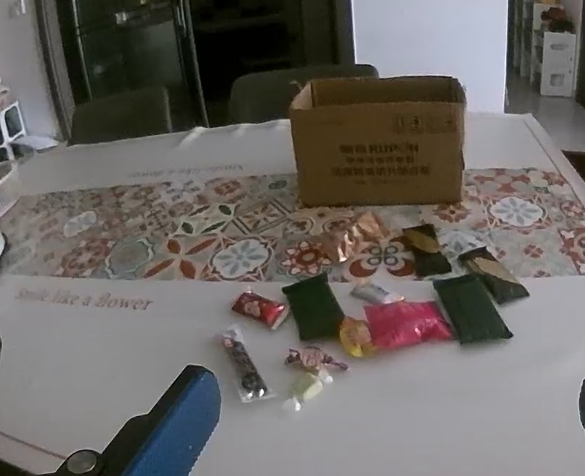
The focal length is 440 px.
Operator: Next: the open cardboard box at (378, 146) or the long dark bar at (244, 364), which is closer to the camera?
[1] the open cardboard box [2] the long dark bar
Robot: 2
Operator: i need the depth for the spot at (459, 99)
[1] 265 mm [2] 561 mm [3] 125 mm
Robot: 2
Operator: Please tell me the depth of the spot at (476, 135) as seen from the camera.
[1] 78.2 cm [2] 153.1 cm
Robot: 1
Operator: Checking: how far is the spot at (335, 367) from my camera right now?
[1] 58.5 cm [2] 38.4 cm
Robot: 2
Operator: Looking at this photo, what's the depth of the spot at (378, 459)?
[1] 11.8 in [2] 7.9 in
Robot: 1
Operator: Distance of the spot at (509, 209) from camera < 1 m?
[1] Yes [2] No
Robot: 1
